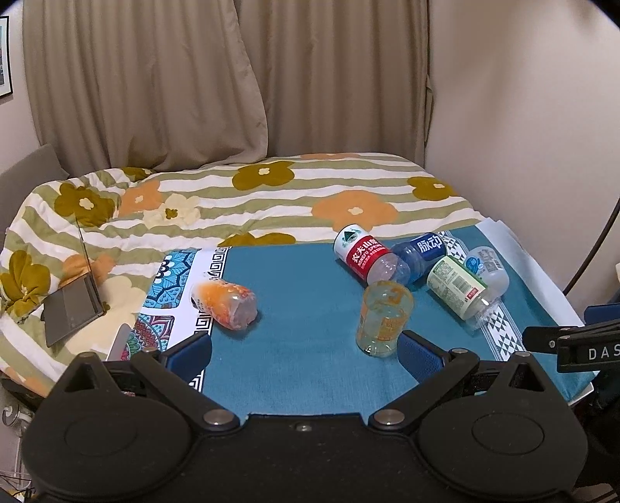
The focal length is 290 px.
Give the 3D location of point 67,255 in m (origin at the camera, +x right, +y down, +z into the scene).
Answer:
(-0.854, -0.047, 0.780)

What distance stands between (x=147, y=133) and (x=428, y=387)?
1.662 m

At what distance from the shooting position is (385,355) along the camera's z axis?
343 mm

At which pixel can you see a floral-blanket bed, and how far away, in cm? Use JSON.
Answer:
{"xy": [252, 200], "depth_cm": 104.1}

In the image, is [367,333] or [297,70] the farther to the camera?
[297,70]

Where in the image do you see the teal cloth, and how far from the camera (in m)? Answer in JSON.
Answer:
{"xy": [303, 293], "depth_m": 0.438}

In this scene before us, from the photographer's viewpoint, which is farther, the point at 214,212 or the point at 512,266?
the point at 214,212

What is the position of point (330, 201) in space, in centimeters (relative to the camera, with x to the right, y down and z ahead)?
(9.1, -24.0, 101.3)

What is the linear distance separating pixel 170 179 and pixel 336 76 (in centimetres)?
96.4

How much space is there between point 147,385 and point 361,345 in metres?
0.308

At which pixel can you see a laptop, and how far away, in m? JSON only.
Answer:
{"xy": [75, 298], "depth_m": 0.673}

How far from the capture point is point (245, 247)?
20.84 inches

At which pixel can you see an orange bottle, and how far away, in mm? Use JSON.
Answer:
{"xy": [226, 305], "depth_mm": 354}

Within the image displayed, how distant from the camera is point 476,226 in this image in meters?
0.570

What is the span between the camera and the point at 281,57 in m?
1.128

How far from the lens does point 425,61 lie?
44.28 inches

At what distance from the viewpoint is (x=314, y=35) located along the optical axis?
107.9cm

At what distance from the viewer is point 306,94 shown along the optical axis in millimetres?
1291

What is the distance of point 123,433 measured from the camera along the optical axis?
0.155 feet

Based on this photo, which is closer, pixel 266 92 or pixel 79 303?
pixel 79 303

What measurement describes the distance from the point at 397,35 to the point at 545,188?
1054mm
